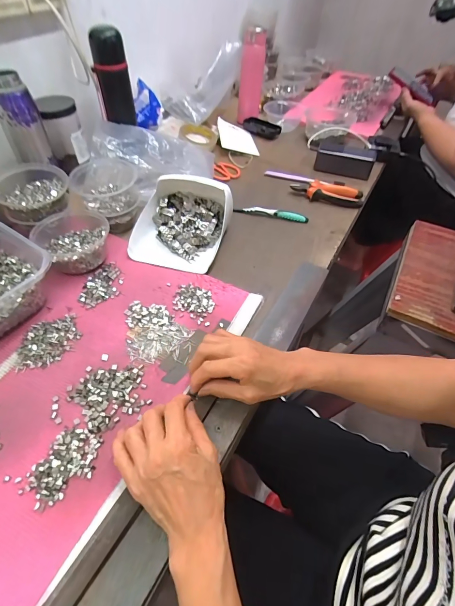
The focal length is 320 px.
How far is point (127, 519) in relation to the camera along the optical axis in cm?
29.8

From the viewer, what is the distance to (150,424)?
31.3cm

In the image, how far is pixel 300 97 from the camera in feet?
3.413

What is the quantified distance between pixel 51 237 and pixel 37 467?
368 millimetres

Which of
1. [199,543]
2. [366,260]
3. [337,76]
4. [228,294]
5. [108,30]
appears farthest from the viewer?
[366,260]

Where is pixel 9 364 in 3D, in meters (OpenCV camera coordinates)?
(-0.281, 0.079, 0.402)

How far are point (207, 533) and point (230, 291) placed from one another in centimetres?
31.3

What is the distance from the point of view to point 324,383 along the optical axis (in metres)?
0.363

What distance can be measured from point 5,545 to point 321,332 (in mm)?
996

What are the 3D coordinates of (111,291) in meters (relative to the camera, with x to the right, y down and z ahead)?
(-0.179, -0.018, 0.487)

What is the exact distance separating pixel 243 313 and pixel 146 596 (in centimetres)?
32.4

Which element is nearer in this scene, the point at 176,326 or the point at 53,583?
the point at 53,583

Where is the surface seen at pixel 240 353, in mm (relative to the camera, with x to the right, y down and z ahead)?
(14, 54, 346)

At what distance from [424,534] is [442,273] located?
1.587ft

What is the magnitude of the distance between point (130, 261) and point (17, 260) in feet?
0.543

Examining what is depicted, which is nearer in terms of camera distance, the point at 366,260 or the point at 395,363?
the point at 395,363

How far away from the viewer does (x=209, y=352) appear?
35.6 centimetres

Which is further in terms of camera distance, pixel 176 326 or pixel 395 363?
pixel 176 326

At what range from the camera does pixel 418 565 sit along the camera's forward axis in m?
0.259

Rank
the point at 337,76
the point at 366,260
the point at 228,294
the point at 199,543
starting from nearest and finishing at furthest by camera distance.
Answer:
the point at 199,543, the point at 228,294, the point at 337,76, the point at 366,260

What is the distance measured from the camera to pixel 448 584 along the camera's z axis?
0.231 meters

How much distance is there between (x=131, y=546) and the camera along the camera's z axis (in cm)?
30.4

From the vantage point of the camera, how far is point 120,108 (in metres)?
0.679
